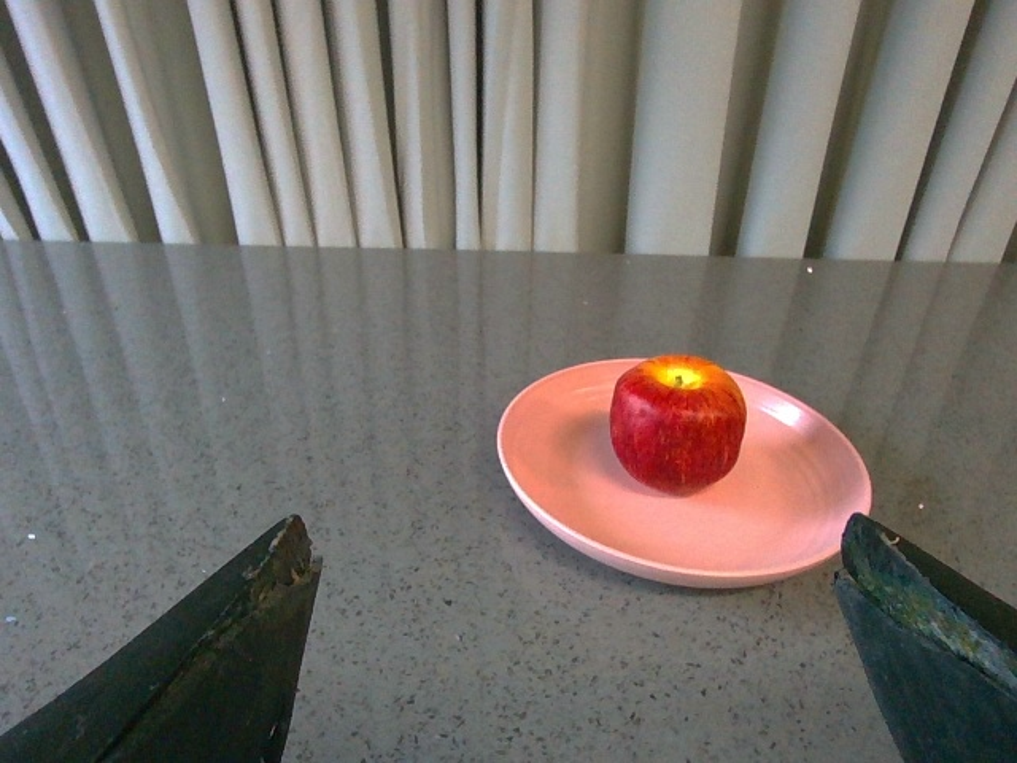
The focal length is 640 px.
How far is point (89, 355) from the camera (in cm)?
48.7
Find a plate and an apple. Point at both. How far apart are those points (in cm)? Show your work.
Plate: at (765, 526), depth ≈ 32.6 cm
Apple: at (677, 423), depth ≈ 31.0 cm
Gap in the image plane ≈ 7.4 cm
Depth gap = 32.6 - 31.0 = 1.6 cm
Total distance = sqrt(gap in the image plane^2 + depth gap^2) = sqrt(7.4^2 + 1.6^2) = 7.6 cm
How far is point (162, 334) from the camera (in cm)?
52.2
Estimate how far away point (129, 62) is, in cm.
62.2
